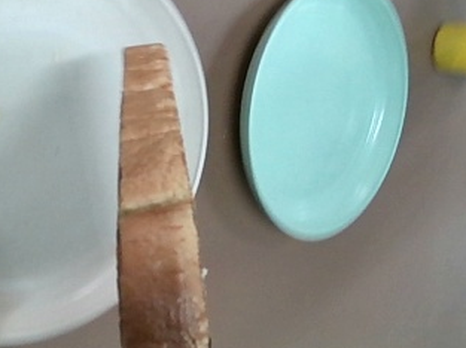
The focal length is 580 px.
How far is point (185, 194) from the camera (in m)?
0.14
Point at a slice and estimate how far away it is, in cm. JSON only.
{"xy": [164, 326], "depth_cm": 12.2}
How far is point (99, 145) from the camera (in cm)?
31.6
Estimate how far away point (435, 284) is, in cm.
71.2
